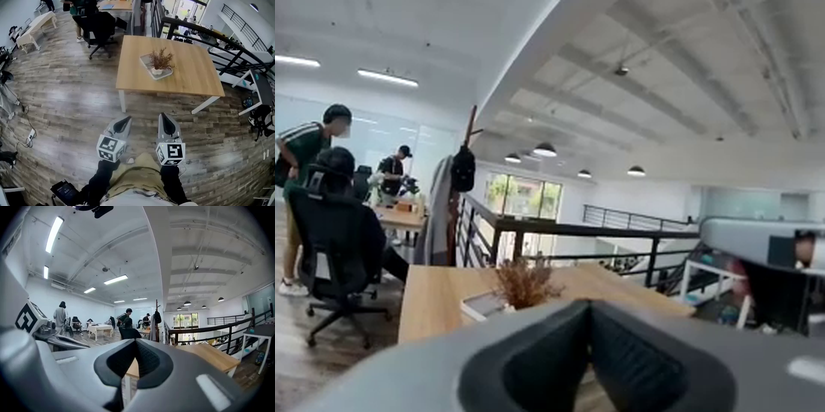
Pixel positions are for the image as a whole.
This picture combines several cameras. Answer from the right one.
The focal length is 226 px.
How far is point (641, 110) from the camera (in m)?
5.36
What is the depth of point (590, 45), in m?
3.32
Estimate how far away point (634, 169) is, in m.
6.43
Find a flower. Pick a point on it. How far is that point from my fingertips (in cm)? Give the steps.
Where the fingertips would meet: pixel (596, 293), depth: about 11.0 cm
Flower: pixel (527, 281), depth: about 62.8 cm
Ahead = object depth - fingertip depth = 62.8 - 11.0 = 51.8 cm
Right of the fingertips: about -16.4 cm
Down from the fingertips: about 21.8 cm
Straight-line distance = sqrt(ahead^2 + right^2 + down^2) = sqrt(51.8^2 + (-16.4)^2 + 21.8^2) = 58.5 cm
